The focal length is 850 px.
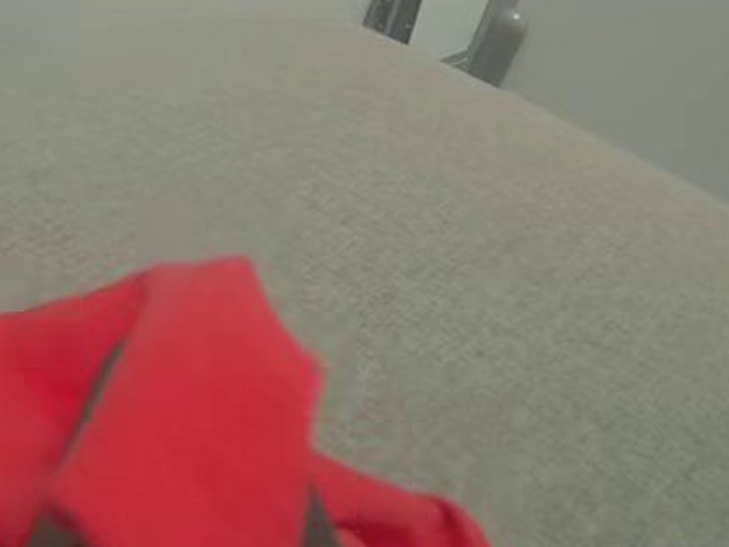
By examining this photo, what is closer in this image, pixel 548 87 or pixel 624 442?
pixel 624 442

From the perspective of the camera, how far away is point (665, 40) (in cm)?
87.9

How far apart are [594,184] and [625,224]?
1.46 inches

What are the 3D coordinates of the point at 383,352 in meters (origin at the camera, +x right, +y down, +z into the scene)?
(0.005, 0.025, 0.272)

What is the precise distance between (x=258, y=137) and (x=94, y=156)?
0.258ft

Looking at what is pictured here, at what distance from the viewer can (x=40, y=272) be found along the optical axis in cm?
24.3

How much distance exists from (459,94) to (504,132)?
4.0cm

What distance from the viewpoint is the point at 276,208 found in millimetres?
318

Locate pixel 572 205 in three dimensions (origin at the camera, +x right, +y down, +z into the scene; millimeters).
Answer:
(92, -31, 416)

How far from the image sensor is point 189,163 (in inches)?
12.87

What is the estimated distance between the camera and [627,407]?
11.70 inches

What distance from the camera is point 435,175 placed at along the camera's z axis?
0.392 m

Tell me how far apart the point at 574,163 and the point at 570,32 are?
52.4 cm

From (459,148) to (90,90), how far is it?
17.6cm

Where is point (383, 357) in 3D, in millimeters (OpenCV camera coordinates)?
(5, 26, 270)

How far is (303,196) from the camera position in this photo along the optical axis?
13.18 inches

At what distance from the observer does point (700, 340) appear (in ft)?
1.149

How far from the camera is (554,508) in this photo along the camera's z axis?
24.6 centimetres
